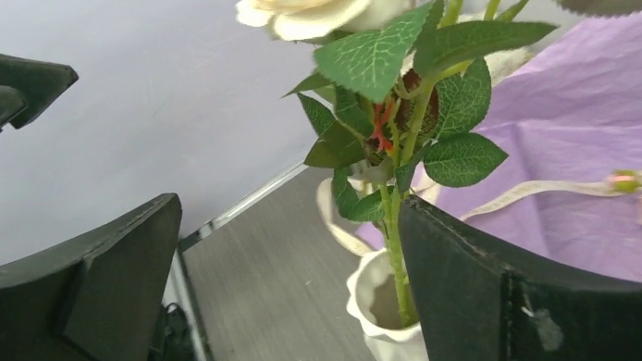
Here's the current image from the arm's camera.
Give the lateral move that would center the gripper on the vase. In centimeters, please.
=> right 6.7 centimetres
